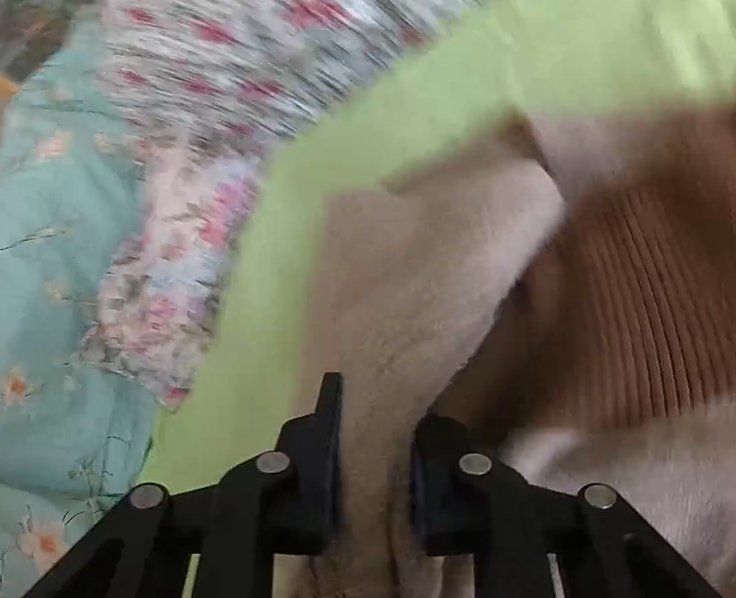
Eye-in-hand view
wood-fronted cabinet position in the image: no wood-fronted cabinet in this image
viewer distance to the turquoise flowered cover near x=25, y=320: 477 millimetres
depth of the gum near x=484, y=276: gum not visible
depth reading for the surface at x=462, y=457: 81 millimetres
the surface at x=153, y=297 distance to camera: 557 millimetres
